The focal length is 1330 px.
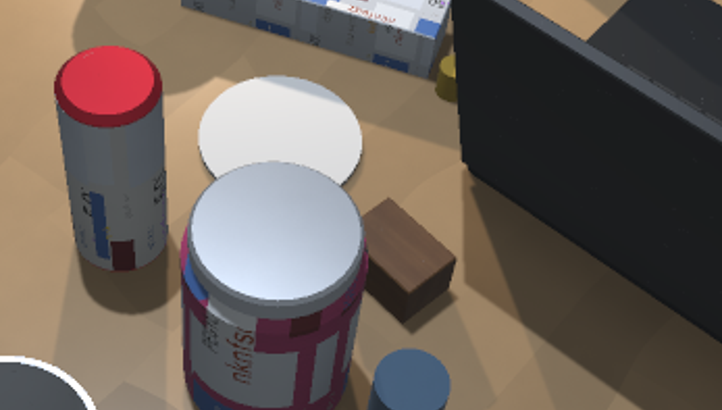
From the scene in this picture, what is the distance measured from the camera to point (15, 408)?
61.4 cm

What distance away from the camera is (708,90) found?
33.46 inches

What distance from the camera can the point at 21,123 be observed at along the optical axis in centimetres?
79.7

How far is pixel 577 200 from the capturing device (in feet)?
2.39

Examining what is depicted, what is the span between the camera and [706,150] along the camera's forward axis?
58.3 centimetres

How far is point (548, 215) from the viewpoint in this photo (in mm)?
775

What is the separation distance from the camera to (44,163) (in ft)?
2.56
